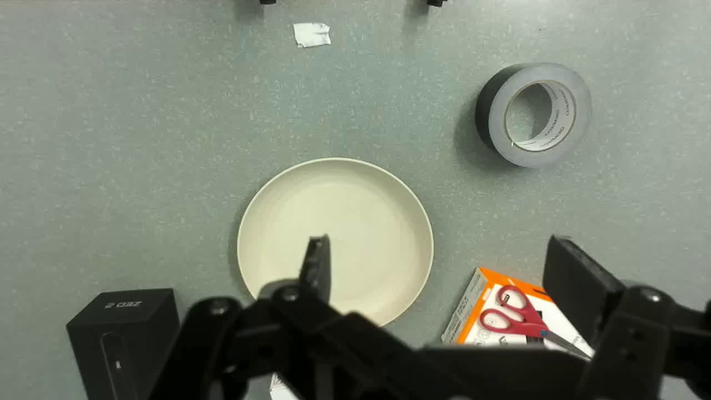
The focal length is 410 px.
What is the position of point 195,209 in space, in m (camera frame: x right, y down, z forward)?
(-0.214, 0.010, 0.539)

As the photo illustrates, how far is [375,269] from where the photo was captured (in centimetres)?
56.4

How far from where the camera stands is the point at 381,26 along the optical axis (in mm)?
473

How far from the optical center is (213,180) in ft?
1.73

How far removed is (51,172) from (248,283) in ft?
0.93

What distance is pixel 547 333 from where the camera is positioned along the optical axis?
52.5 cm

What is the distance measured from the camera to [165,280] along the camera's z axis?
22.44 inches

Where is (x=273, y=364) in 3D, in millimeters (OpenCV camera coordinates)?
(-24, 46, 116)

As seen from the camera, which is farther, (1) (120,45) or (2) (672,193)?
(2) (672,193)

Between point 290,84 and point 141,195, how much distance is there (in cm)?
24.4

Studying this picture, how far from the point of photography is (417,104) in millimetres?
503

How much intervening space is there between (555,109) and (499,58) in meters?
0.09

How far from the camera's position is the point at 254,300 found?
0.59m

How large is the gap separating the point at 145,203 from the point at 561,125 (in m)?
0.53

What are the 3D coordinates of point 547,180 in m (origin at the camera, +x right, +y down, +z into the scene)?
(0.251, -0.028, 0.538)

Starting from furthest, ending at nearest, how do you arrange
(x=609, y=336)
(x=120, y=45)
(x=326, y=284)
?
(x=120, y=45) → (x=326, y=284) → (x=609, y=336)

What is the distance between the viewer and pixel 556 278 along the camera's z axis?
152mm

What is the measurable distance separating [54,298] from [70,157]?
21.0 centimetres

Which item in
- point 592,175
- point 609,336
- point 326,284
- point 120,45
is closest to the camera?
point 609,336

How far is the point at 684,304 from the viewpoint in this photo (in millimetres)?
607

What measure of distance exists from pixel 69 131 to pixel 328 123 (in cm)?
31.7

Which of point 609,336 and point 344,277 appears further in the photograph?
point 344,277
